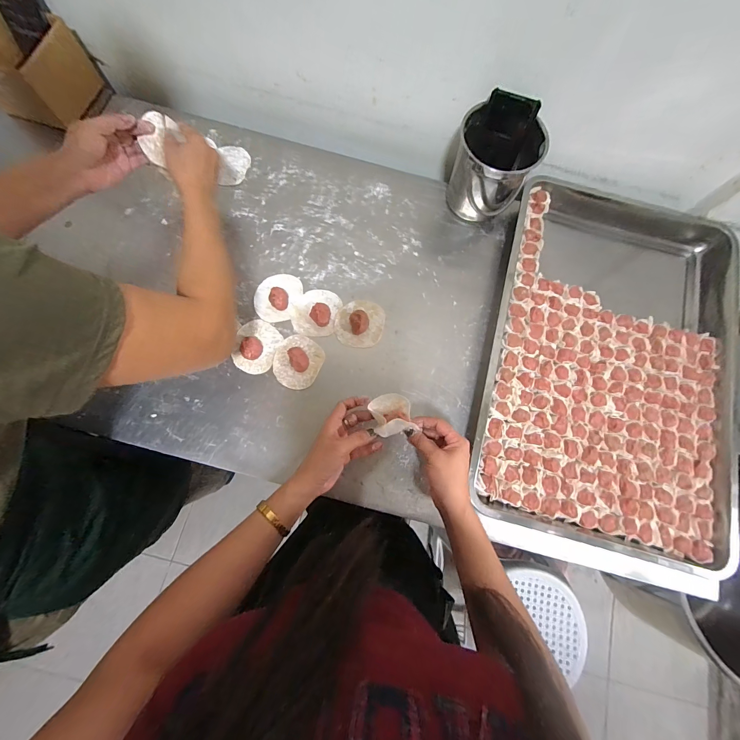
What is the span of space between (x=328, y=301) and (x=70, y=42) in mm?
639

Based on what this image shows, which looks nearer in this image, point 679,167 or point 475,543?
point 475,543

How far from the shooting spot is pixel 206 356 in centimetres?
39.2

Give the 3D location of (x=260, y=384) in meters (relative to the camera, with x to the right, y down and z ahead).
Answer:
(-0.175, 0.023, 0.530)

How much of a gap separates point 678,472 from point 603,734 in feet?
4.06

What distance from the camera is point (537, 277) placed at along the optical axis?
0.57 meters

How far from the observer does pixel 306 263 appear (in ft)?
1.92

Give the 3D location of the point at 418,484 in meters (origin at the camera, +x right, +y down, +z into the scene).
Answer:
(0.075, 0.178, 0.512)

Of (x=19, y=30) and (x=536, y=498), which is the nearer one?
(x=536, y=498)

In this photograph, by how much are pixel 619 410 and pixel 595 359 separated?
0.09 m

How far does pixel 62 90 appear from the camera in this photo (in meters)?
0.60

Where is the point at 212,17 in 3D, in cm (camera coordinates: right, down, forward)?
(-27.8, -62.1, 58.4)

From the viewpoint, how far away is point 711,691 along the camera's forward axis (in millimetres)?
1134

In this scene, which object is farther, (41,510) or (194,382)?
(194,382)

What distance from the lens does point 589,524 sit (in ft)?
1.58

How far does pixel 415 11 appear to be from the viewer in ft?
1.57

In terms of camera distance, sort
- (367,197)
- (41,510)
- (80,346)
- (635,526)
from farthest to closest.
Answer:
(367,197), (635,526), (41,510), (80,346)

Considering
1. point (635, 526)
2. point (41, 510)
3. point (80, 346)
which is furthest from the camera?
point (635, 526)

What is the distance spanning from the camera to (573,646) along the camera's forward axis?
2.515 ft

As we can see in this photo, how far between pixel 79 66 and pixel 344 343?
703 millimetres

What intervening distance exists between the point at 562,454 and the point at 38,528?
2.203 ft

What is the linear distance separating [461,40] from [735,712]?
2.04 metres

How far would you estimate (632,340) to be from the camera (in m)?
0.56
